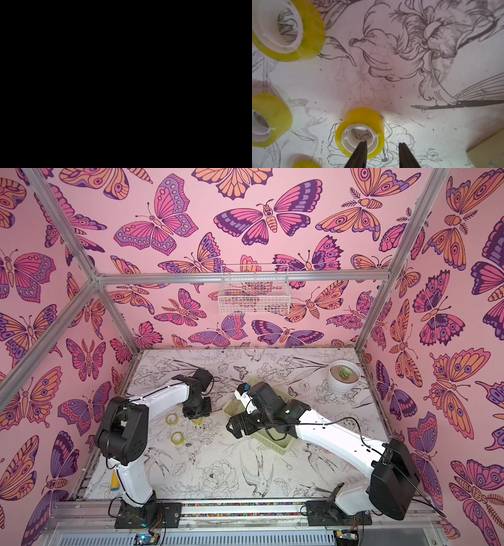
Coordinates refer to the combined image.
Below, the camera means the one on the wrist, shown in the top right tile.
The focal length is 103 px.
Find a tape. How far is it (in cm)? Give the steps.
Location: (362, 118)
Endpoints: (336, 130), (384, 135)
Span in pixels = sqrt((384 - 336)^2 + (135 - 130)^2) = 48 px
True span: about 4.4 cm
Distance = focal length * true span / span in pixels = 103 * 4.4 / 48 = 9.4 cm
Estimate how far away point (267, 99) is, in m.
0.098
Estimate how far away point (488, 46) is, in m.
0.087
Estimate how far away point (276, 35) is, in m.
0.084
